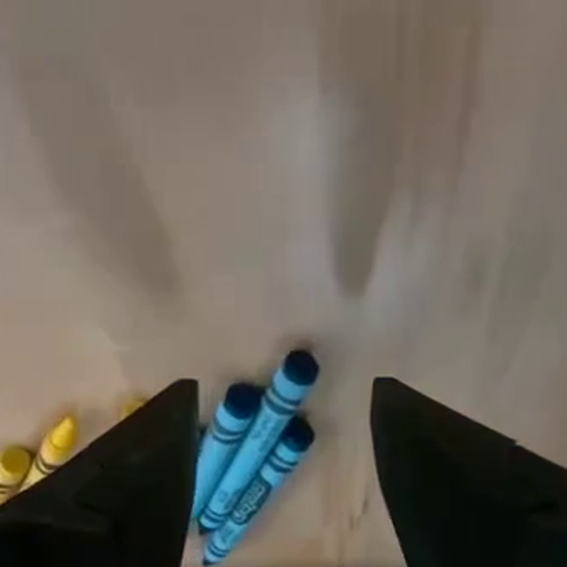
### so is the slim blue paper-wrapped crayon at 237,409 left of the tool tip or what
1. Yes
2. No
1.

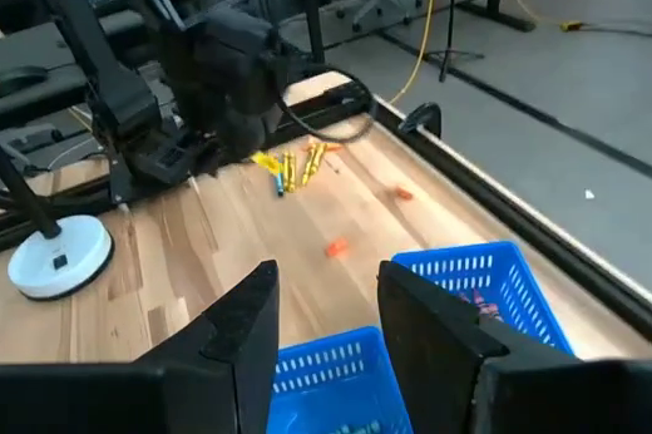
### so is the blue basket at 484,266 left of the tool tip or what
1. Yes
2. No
2.

